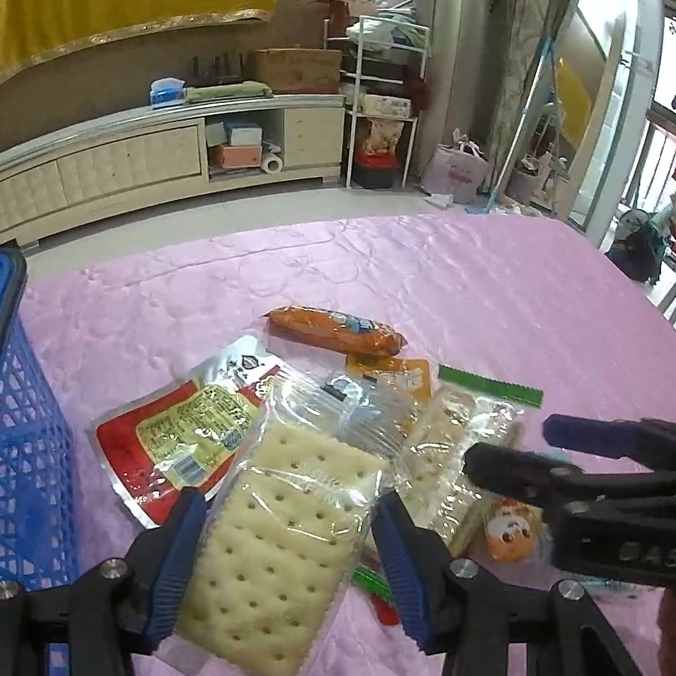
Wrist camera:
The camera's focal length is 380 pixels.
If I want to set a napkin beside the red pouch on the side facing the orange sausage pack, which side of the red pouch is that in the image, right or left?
right

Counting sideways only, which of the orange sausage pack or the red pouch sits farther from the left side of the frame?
the orange sausage pack

